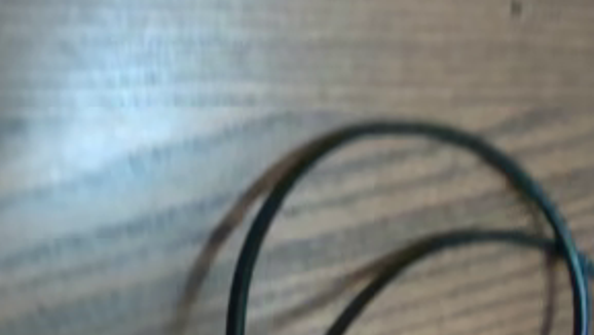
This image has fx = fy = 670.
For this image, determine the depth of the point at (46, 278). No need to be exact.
Around 18 centimetres.
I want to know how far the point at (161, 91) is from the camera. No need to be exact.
19 centimetres from the camera.
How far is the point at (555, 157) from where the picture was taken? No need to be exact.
It's roughly 25 centimetres from the lens.
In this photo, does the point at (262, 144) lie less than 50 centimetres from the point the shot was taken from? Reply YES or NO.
YES
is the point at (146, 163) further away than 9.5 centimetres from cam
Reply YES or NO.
YES
